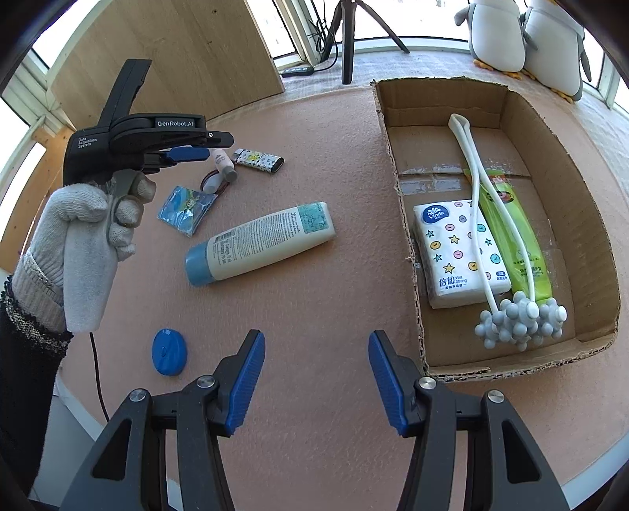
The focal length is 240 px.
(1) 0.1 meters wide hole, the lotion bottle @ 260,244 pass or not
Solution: yes
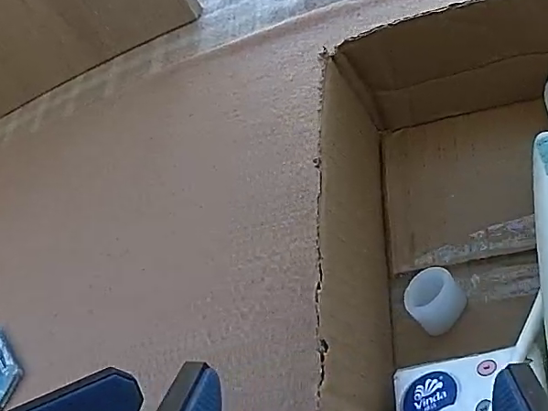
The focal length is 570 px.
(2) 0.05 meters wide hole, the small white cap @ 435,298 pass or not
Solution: yes
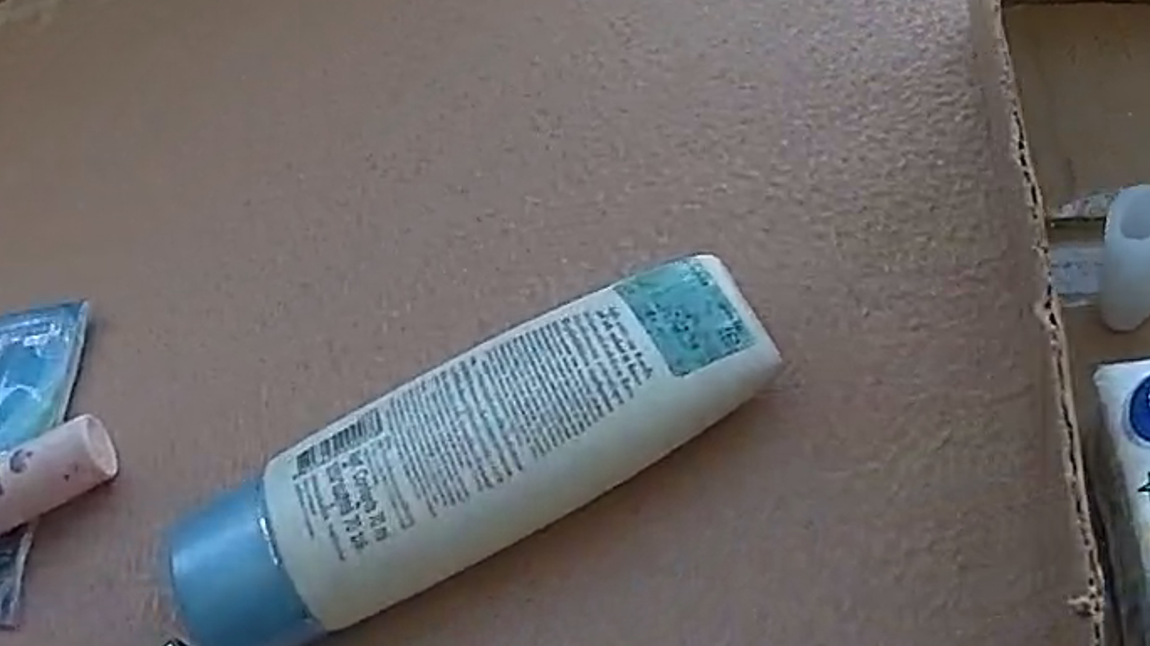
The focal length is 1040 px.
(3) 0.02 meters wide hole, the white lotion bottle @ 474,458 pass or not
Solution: no
